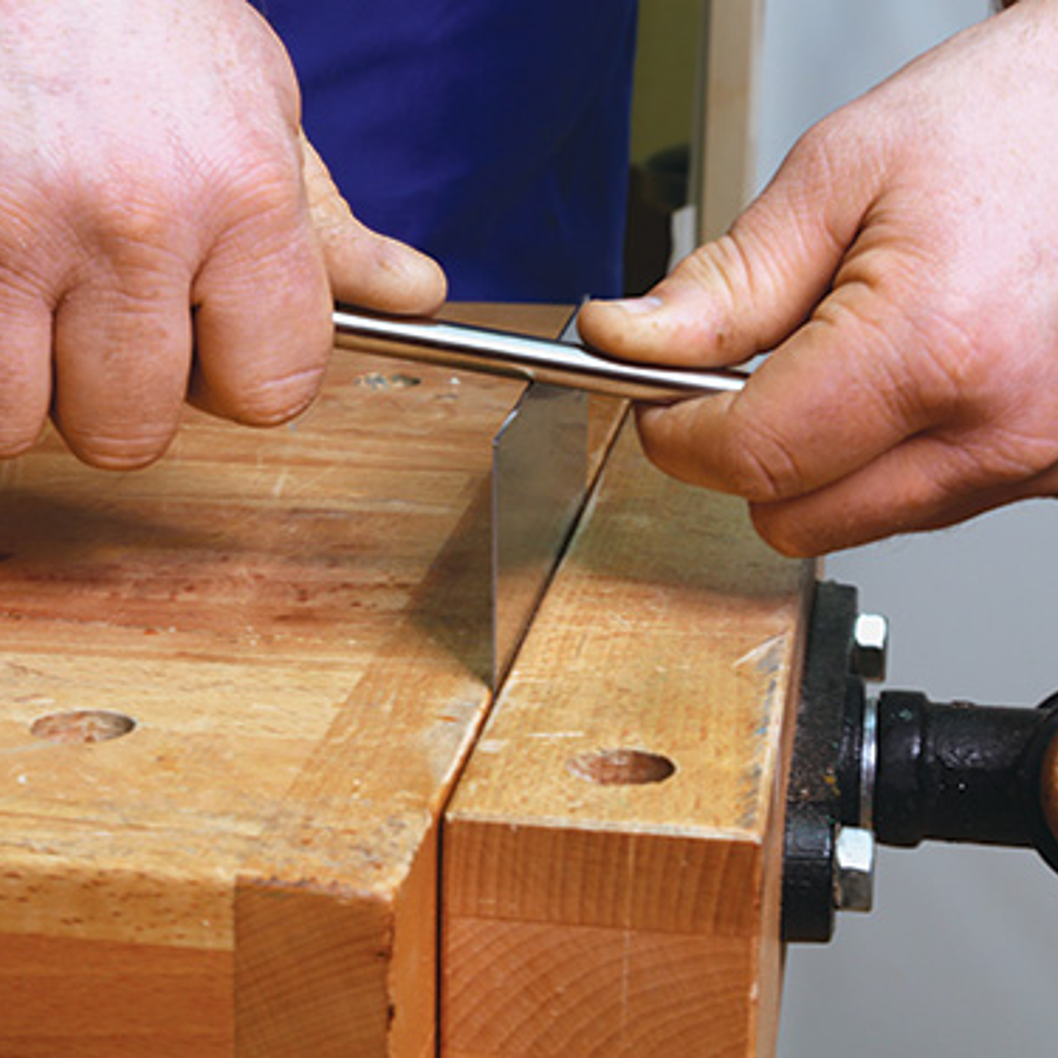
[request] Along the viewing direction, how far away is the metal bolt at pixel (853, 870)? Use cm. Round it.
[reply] 43
